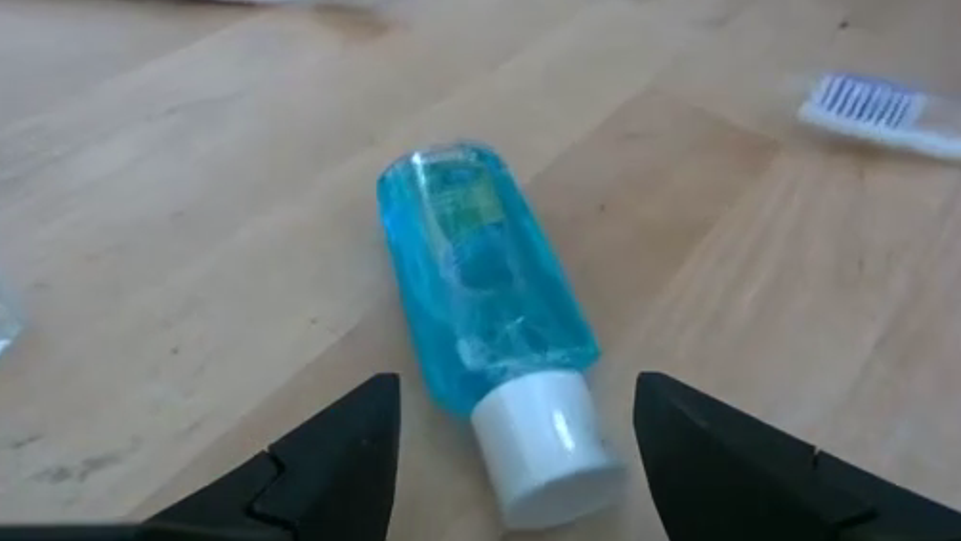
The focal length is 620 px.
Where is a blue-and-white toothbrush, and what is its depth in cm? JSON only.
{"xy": [866, 108], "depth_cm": 17.9}
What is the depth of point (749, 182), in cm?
17.6
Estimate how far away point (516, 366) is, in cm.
11.2
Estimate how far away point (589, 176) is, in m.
0.177
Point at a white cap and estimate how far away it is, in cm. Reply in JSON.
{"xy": [553, 467], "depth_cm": 10.0}
